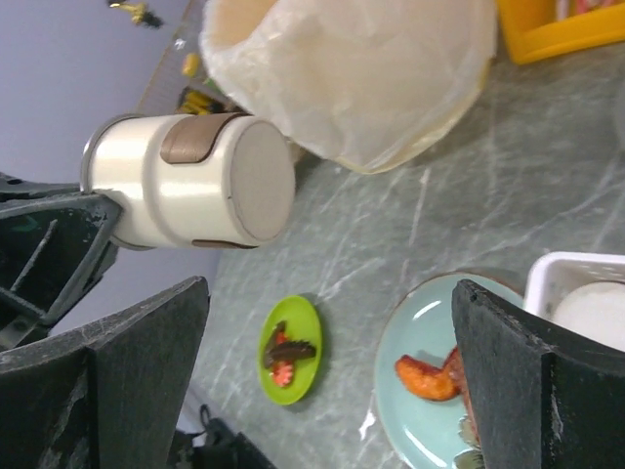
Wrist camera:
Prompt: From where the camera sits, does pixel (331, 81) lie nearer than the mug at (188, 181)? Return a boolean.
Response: false

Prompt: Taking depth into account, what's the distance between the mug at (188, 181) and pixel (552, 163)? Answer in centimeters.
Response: roughly 34.0 centimeters

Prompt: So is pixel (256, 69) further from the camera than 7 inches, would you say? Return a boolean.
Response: true

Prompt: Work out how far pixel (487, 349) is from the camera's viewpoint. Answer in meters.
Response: roughly 0.107 meters

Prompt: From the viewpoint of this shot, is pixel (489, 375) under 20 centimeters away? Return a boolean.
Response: true

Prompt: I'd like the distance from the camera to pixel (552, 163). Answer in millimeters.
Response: roughly 381 millimeters

